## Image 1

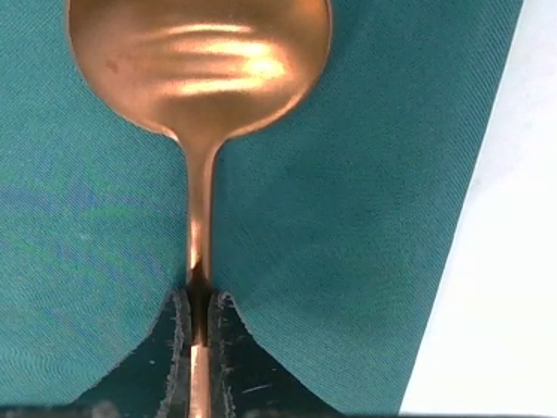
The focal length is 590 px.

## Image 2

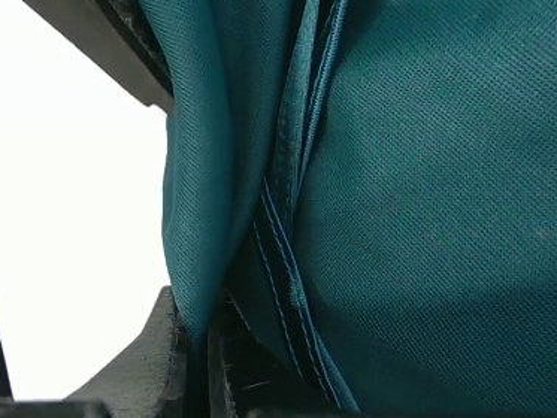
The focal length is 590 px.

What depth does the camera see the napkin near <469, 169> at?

Depth: 11.6 cm.

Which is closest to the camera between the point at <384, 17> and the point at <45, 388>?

The point at <384, 17>.

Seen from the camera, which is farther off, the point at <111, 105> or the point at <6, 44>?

That's the point at <6, 44>.

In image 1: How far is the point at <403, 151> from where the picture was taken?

14.4 cm or so.

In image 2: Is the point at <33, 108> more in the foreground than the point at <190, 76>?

no

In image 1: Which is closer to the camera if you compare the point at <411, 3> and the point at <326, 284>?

The nearer one is the point at <411, 3>.

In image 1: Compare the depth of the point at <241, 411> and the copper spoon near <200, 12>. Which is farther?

It's the copper spoon near <200, 12>.

